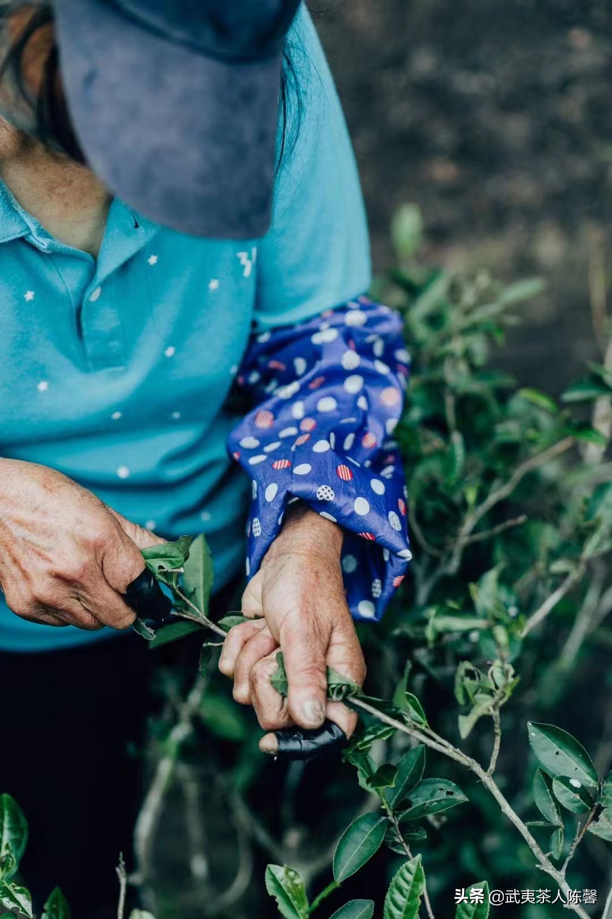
> Please report the distance between the lens and the polka dot arm cover located at (330, 440). I need it in metres.
approx. 0.872 m
